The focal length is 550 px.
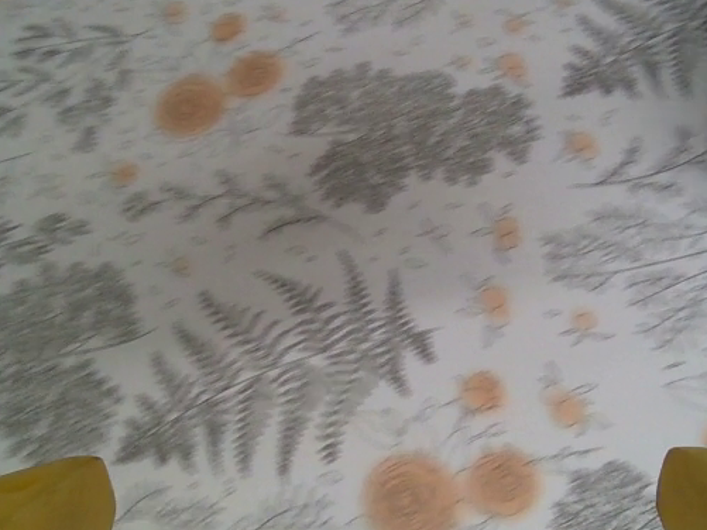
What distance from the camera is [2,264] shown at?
0.300 metres

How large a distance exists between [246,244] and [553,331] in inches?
6.19

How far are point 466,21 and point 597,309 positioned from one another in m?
0.176

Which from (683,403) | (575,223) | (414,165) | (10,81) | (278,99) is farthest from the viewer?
(10,81)

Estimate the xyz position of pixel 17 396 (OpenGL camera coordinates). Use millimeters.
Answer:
(-167, -66, -275)

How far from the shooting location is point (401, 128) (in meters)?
0.294

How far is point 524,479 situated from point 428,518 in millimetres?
45

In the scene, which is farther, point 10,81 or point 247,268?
point 10,81

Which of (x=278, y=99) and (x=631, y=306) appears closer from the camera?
(x=631, y=306)

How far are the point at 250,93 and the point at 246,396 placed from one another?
6.60 inches

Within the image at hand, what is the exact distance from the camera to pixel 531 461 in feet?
0.772

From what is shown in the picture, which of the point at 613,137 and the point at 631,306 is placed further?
the point at 613,137

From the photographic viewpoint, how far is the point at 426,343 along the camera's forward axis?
25.7cm

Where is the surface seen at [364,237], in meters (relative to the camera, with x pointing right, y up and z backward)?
(0.006, 0.014, -0.278)

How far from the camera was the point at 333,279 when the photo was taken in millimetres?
273

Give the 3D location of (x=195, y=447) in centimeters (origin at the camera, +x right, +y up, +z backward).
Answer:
(-7.4, -8.5, -25.6)

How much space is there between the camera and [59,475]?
0.082 metres

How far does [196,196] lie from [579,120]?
205mm

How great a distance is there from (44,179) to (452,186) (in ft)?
0.742

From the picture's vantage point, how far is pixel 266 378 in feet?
0.859

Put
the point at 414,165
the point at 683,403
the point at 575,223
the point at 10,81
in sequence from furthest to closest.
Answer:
the point at 10,81 → the point at 414,165 → the point at 575,223 → the point at 683,403

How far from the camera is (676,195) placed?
0.864ft

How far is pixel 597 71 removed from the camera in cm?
29.0
